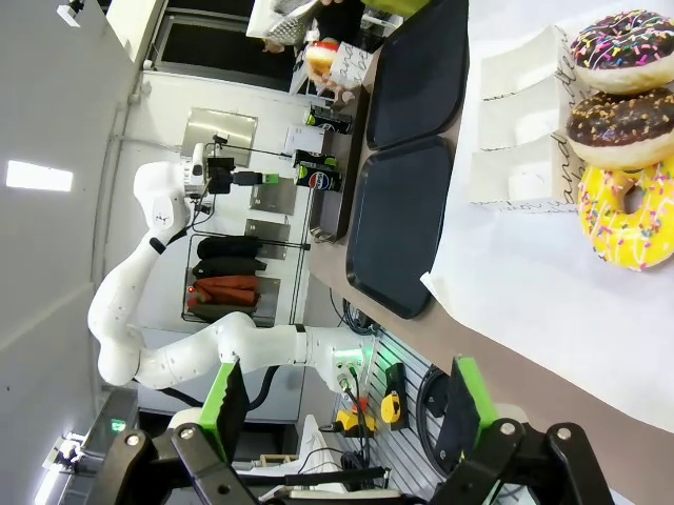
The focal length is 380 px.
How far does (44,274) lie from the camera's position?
7.250ft

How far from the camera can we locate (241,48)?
3989 mm

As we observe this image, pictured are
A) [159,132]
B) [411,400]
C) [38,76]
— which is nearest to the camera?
[411,400]

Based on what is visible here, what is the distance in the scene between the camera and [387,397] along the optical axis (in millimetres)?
836

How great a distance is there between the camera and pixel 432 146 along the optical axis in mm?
540

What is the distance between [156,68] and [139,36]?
2.380ft

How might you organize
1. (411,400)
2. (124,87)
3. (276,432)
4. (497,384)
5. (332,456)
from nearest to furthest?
(497,384), (411,400), (332,456), (124,87), (276,432)

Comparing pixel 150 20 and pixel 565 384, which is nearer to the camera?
pixel 565 384

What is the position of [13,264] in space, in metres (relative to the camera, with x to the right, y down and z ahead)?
(-2.036, 0.029, 1.766)

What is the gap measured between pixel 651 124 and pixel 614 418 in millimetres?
212

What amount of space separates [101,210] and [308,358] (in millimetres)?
3191

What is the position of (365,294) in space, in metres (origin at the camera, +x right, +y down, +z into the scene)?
(0.052, 0.063, 0.698)

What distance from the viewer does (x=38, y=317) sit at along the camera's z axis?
2.144 meters

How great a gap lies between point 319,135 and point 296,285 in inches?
142.00

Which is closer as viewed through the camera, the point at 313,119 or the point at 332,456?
the point at 313,119

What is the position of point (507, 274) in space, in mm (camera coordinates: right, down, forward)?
(166, 14, 348)

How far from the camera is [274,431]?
4913 millimetres

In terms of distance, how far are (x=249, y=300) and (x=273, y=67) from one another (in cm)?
283.7

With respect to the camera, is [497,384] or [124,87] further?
[124,87]

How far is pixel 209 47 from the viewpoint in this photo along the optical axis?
3863 mm

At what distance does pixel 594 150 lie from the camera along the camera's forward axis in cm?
18.5

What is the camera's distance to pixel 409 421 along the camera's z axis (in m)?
0.774

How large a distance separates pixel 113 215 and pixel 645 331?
450.8cm
